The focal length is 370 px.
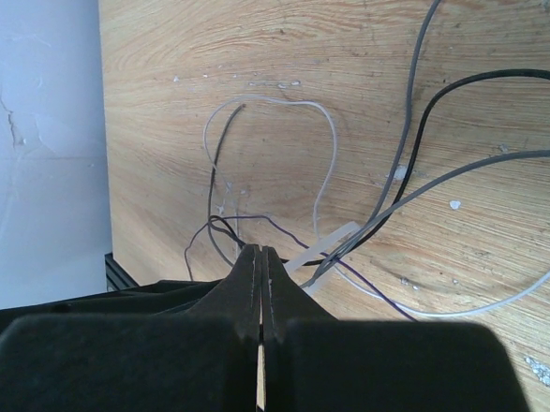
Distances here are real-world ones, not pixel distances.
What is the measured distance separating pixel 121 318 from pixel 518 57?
18.9 cm

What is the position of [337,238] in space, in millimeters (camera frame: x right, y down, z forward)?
(41, 21, 241)

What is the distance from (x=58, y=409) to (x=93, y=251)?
0.78 metres

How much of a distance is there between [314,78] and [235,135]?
4.21 inches

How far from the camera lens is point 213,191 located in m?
0.38

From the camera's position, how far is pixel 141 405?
0.094 ft

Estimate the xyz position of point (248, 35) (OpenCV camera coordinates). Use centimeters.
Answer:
(-2.2, -14.1, 30.4)

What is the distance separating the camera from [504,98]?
0.543 feet

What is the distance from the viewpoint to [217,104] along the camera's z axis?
0.35 meters

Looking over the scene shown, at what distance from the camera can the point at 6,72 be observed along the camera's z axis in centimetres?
58.1

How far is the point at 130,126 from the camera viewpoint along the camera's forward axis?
1.813 feet

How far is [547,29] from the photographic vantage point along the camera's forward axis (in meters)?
0.15

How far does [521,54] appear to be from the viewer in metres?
0.16

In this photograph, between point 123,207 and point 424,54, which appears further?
point 123,207

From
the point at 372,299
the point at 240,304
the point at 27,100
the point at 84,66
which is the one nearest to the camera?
the point at 240,304

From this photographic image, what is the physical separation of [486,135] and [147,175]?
17.58 inches

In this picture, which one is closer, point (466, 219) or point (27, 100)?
point (466, 219)

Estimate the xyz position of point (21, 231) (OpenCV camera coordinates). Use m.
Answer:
(-0.447, 0.045, 0.637)

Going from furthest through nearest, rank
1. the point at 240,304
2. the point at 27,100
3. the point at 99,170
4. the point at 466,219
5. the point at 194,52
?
the point at 99,170
the point at 27,100
the point at 194,52
the point at 466,219
the point at 240,304

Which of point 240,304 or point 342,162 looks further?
point 342,162

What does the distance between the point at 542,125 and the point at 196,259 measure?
0.36 meters

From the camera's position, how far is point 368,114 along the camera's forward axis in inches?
8.80

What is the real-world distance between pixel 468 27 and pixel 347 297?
17.4 centimetres
